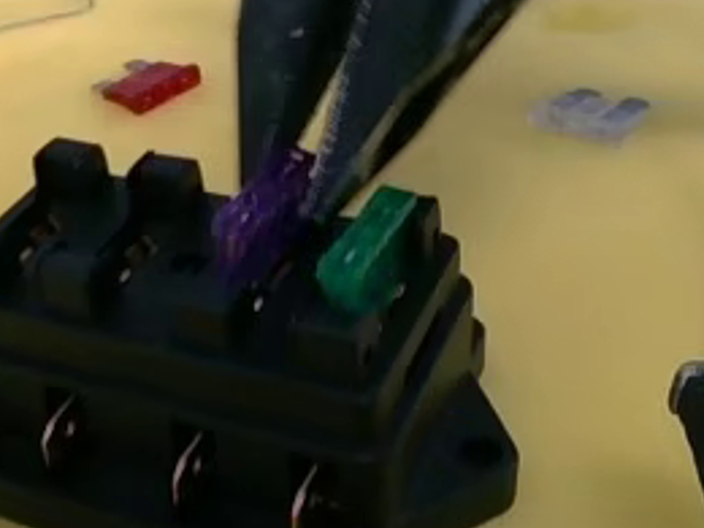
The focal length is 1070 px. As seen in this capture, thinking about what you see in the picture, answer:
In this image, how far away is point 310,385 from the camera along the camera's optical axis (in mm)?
116

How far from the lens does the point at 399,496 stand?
124mm

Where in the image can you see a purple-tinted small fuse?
[261, 220]

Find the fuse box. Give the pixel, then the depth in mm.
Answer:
(204, 377), 121 mm

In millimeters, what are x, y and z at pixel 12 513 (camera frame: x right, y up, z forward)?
(-44, -32, 132)

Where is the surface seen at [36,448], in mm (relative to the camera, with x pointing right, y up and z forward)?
(-41, -23, 132)

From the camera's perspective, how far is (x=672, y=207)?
188 mm

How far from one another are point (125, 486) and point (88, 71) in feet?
0.47

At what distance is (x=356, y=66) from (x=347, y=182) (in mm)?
14

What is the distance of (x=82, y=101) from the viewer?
23.6 cm

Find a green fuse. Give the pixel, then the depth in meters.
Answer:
[361, 247], 0.119 meters

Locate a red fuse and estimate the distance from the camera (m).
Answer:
(150,85), 0.229 m

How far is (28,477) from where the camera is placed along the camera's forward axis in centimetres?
13.0

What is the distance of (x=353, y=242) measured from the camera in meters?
0.12

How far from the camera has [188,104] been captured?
9.11 inches

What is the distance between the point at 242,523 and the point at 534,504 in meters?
0.04

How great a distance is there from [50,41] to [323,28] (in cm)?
15.6

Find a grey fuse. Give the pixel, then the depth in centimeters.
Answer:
(594, 115), 21.8 centimeters

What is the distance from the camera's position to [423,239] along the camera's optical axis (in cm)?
12.7
